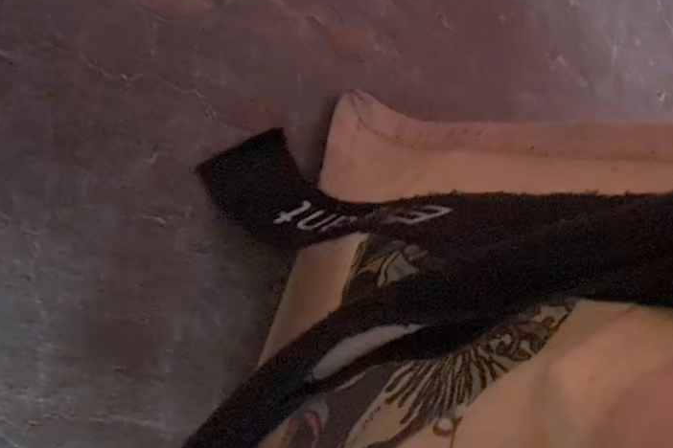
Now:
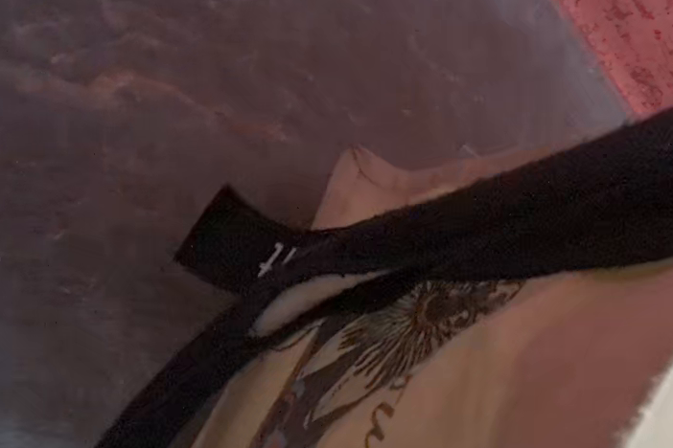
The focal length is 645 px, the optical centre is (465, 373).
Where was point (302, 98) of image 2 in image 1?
[396, 0]
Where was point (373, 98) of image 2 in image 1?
[468, 1]
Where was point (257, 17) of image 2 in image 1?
out of view
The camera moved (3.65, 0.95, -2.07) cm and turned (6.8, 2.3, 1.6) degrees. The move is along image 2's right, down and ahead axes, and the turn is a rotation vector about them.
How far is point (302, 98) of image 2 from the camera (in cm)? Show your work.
Match in image 1: (396, 0)
Lens distortion: small, but non-square pixels can throw off triangulation
Depth ~ 33.5 cm
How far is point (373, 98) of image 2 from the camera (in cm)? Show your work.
Match in image 1: (468, 1)
Lens distortion: small, but non-square pixels can throw off triangulation
Depth ~ 37.1 cm
